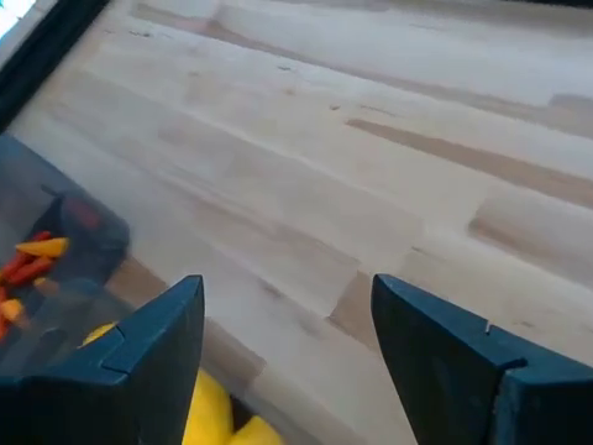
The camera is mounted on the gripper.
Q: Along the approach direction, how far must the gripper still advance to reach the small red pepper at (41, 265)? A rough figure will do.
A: 227 millimetres.
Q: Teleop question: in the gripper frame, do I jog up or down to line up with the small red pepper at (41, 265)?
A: Down.
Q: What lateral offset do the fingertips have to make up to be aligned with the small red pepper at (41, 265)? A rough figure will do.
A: Left by 207 millimetres.
